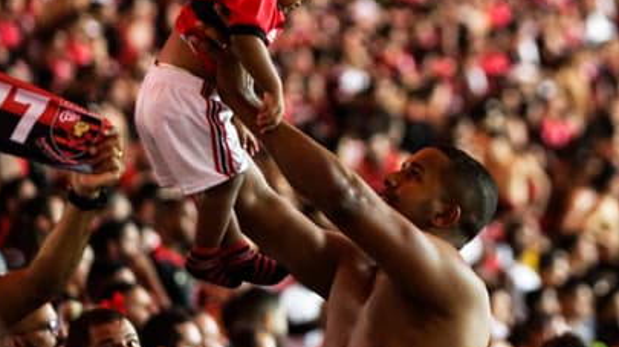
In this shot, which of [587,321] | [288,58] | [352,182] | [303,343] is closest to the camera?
[352,182]

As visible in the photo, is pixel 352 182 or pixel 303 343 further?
pixel 303 343

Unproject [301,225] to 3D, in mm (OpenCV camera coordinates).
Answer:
(-19, 132, 9074)

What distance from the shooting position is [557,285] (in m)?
21.8

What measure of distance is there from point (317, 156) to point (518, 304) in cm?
1305

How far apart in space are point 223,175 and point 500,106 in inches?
807

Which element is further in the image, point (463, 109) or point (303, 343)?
point (463, 109)

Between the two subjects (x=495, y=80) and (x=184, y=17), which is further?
(x=495, y=80)

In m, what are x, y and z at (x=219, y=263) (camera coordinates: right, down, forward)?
(-0.22, 0.22, 8.84)

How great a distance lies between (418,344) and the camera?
28.0 ft

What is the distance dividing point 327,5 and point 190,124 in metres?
23.4

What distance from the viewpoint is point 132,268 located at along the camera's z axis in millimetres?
14793

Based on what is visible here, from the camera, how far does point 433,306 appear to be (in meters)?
8.49

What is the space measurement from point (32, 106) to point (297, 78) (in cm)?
1908

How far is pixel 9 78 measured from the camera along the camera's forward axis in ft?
25.8

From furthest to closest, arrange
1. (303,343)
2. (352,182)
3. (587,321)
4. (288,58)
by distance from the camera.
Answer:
(288,58) > (587,321) > (303,343) > (352,182)

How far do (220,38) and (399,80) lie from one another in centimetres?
2102

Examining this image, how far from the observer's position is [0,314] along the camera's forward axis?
328 inches

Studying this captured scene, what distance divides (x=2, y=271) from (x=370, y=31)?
68.5 ft

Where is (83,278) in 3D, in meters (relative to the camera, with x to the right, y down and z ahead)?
(-0.89, 0.42, 14.10)

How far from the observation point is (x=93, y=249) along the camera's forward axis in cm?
1491

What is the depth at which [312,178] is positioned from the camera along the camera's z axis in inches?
315

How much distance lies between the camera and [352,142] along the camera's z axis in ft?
80.3
